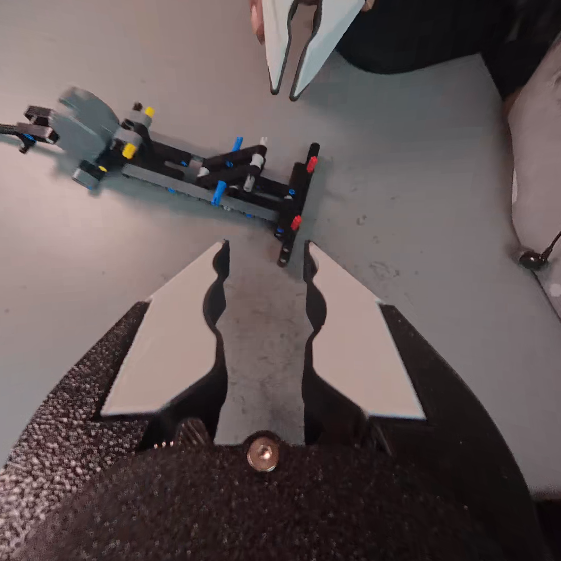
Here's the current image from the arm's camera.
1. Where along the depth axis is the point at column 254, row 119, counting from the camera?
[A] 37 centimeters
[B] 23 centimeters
B
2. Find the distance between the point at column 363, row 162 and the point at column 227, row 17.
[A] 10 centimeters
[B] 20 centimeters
B
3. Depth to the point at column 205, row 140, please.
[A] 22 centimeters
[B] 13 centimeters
A
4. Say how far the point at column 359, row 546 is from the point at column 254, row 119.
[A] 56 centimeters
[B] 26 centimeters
B
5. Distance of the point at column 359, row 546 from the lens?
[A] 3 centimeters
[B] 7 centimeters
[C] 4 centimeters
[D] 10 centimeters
C
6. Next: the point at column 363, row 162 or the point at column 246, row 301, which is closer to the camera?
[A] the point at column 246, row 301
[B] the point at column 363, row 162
A
